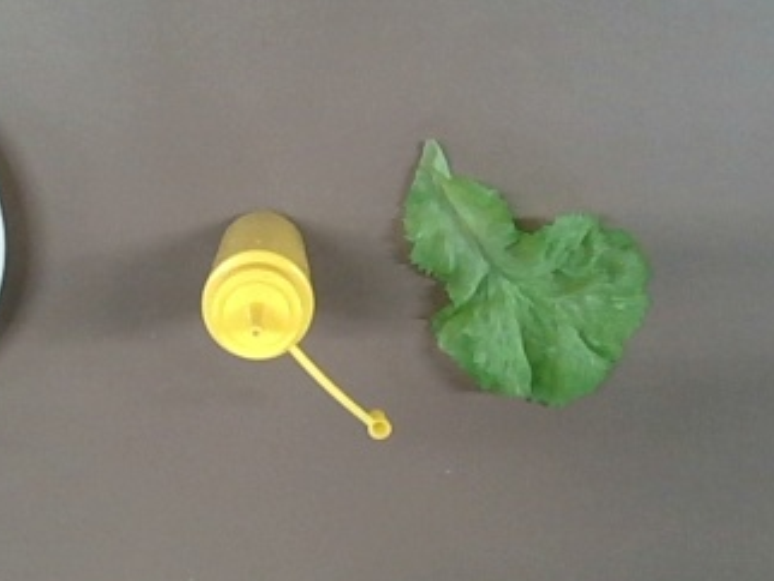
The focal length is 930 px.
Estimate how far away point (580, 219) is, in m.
0.503
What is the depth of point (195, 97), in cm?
50.9
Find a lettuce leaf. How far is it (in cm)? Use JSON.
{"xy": [530, 289], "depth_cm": 52.5}
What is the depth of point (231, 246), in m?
0.437
